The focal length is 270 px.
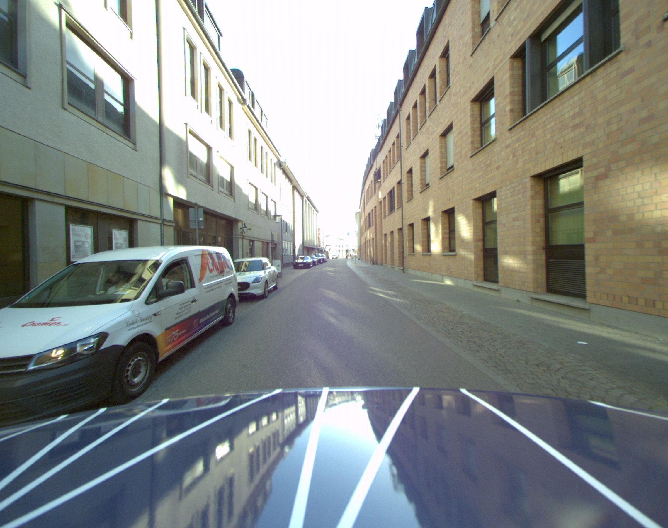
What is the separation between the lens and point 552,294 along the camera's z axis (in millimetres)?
7181

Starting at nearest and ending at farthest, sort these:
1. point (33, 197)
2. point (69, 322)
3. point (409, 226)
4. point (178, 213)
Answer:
point (69, 322)
point (33, 197)
point (178, 213)
point (409, 226)

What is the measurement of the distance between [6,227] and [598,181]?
11.5 m

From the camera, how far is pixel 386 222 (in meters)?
26.7

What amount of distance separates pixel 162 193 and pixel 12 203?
4.96 metres

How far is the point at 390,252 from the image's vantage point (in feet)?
83.4

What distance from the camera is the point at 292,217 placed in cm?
3541

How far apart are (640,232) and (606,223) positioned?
616 millimetres

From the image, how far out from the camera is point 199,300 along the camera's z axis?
4584 millimetres

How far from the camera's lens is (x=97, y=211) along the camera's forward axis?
6581 millimetres

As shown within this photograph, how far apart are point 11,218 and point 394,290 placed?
37.5 ft

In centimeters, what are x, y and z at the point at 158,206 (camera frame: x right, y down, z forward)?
(-627, -207, 928)

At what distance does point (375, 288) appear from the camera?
12.8 m

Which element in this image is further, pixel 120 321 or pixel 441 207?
pixel 441 207

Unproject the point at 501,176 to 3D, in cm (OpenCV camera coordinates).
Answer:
(527, -278, 846)

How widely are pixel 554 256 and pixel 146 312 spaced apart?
894 cm

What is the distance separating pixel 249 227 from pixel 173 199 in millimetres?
9242

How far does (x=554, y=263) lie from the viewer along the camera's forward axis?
7.14m

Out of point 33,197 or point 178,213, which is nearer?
point 33,197

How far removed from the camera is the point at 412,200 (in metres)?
17.8

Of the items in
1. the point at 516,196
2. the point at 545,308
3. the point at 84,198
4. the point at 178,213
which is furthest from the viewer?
the point at 178,213

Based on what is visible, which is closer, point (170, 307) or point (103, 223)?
point (170, 307)

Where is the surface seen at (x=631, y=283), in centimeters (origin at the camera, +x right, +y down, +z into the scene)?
(531, 34, 494)
